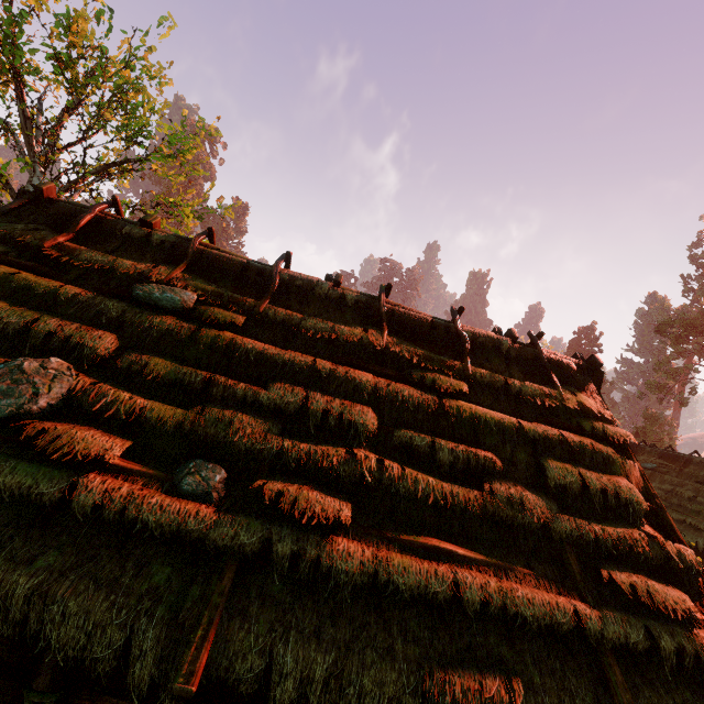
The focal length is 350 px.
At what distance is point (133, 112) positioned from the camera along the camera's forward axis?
10672 millimetres

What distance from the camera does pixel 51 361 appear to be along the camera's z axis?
14.2 ft

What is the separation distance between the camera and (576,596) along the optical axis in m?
4.12

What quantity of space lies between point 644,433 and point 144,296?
60603mm

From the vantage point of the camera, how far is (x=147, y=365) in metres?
4.76

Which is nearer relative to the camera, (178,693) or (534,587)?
(178,693)

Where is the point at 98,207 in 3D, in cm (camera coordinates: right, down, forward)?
(-504, -287, 700)

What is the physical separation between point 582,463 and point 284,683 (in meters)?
5.20

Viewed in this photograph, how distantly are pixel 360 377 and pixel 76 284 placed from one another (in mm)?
4864

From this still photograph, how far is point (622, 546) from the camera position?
4.73 metres

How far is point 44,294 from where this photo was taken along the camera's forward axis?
206 inches

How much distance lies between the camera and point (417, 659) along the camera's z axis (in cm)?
329

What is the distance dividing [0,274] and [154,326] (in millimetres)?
2336

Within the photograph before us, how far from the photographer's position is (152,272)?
6152mm

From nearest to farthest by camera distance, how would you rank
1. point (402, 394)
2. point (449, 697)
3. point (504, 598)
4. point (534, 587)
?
point (449, 697), point (504, 598), point (534, 587), point (402, 394)

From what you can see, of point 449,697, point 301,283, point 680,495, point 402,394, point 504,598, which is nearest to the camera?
point 449,697

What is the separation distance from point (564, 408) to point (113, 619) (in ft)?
23.7

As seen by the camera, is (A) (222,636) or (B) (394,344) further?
(B) (394,344)

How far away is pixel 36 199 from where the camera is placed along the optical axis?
7066 millimetres

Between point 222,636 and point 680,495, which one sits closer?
point 222,636

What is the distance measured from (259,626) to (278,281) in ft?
18.3

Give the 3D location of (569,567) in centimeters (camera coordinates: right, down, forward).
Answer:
(273, 270, 442)

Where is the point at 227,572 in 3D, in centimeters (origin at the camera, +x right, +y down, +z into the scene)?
(-119, 209, 334)
